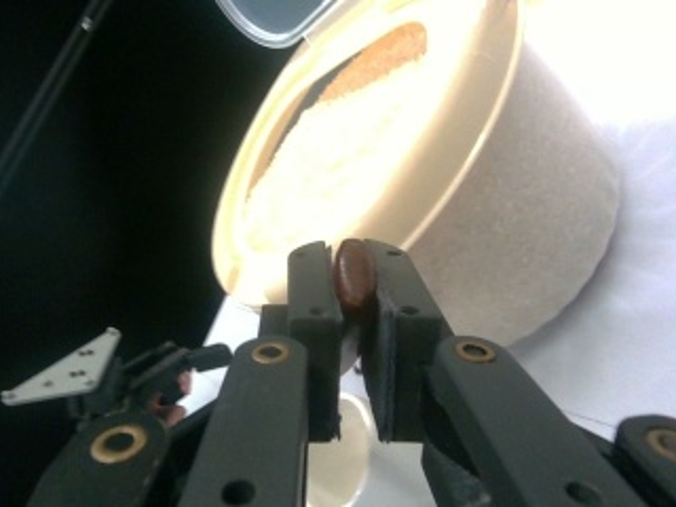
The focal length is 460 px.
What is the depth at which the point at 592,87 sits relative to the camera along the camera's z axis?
0.303 meters

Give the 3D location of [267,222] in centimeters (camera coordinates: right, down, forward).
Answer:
(-3.7, -1.6, 23.8)

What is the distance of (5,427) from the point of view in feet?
3.208

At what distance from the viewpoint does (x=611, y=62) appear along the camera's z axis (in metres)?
0.300

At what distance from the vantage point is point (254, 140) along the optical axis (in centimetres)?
30.5

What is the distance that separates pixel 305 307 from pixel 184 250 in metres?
1.183

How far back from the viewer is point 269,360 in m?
0.069

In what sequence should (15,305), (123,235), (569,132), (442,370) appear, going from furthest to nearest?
(123,235)
(15,305)
(569,132)
(442,370)

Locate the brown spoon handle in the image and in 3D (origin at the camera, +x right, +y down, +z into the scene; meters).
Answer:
(353, 277), at (0.003, 0.005, 0.094)

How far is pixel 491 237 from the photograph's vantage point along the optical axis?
7.47 inches

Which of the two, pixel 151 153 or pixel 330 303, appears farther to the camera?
pixel 151 153

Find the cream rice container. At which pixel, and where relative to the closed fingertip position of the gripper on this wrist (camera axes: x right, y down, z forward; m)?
(491, 212), offset (0.059, -0.023, 0.072)

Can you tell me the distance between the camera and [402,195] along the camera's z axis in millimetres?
158

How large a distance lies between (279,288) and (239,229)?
0.278 feet

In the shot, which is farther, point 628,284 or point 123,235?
point 123,235

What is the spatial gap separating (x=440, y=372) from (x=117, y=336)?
381mm

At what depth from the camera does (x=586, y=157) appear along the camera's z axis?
0.699ft

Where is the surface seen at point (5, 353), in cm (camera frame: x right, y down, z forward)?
(-74.9, 22.6, 97.3)

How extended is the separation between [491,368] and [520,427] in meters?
0.013
